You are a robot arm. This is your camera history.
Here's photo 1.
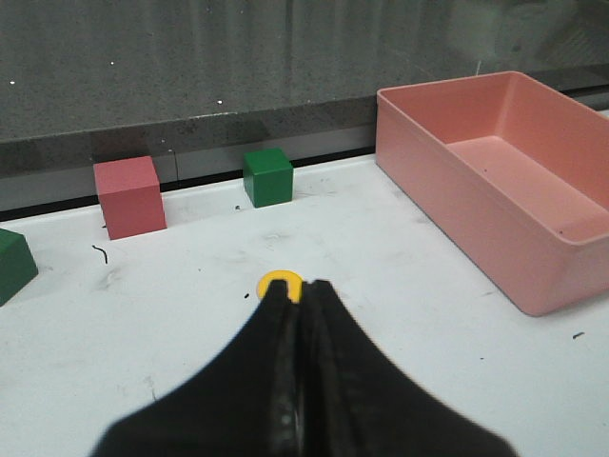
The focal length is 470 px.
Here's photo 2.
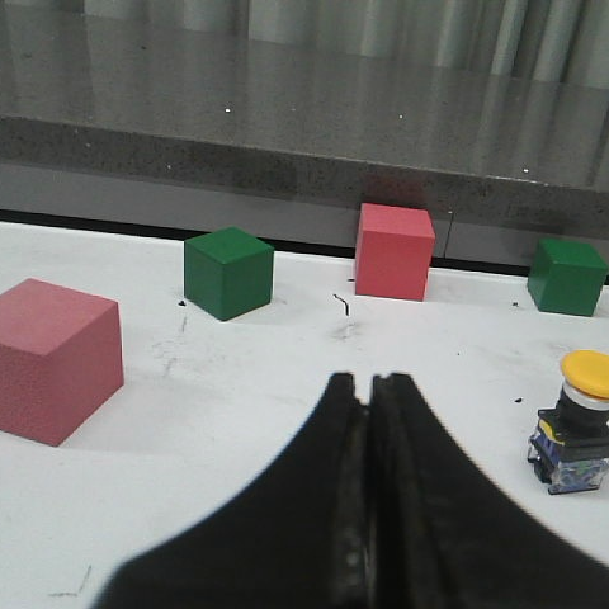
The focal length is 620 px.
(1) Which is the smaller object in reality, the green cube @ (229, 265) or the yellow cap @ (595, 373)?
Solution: the yellow cap
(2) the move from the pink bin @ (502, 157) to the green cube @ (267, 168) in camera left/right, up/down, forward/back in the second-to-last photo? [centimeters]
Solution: left by 32.6 centimeters; down by 2.7 centimeters; back by 13.6 centimeters
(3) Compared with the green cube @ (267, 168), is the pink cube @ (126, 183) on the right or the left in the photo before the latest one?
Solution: left
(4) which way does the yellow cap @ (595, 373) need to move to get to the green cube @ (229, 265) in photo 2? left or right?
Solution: left
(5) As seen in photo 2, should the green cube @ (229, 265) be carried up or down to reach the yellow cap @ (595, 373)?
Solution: down
